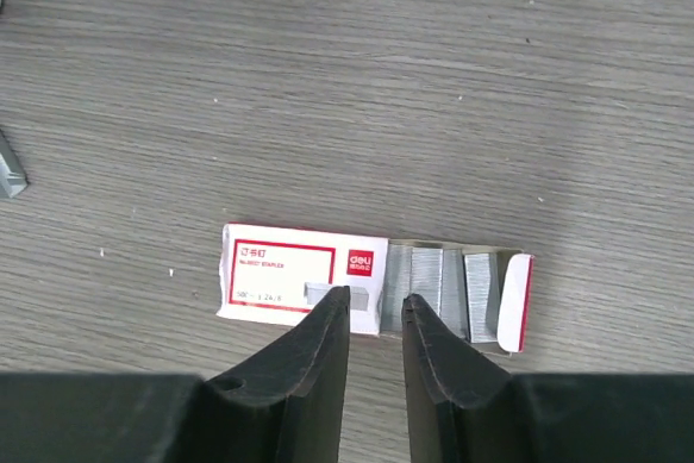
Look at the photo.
The lateral move that lines the hand up with the box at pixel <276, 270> is 40 mm to the left.
Measured along the approach axis, the fingertips are short of the box by 30 mm.
Centering the tool tip on the smaller metal scrap at pixel <12, 173> calls for a sideways translation of 164 mm to the left.
Projected onto the approach axis, the distance from the fingertips to the smaller metal scrap at pixel <12, 173> comes to 76 mm.
